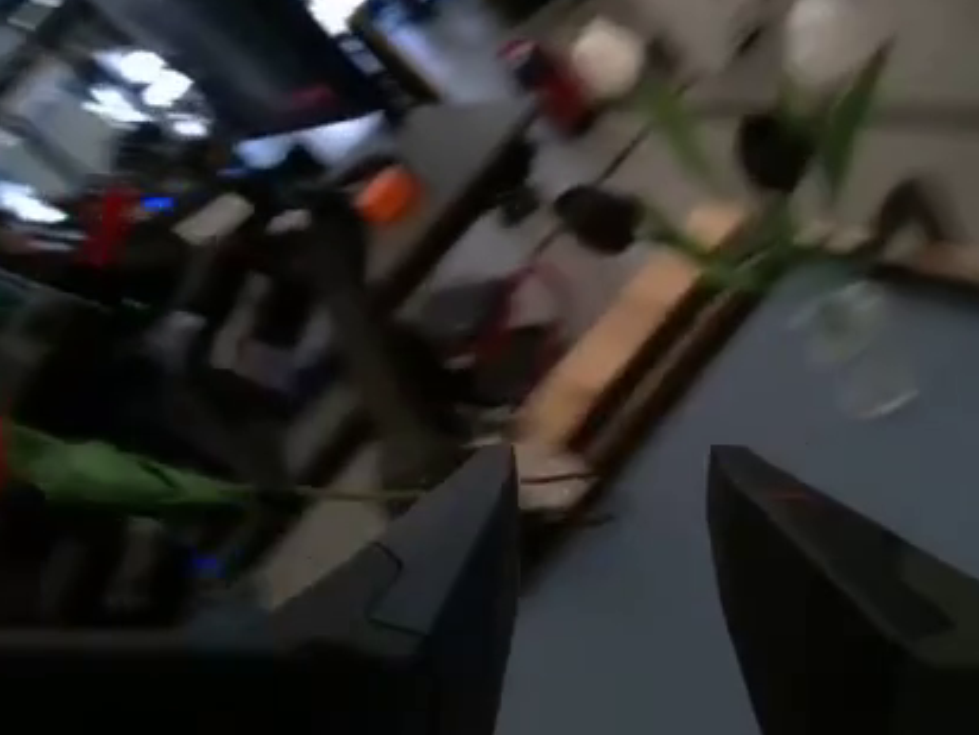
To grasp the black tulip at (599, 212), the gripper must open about 2.9 centimetres.
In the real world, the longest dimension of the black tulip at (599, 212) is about 4.3 centimetres.
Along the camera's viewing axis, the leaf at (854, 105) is 39.8 centimetres out.
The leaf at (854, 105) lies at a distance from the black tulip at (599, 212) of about 14.3 centimetres.
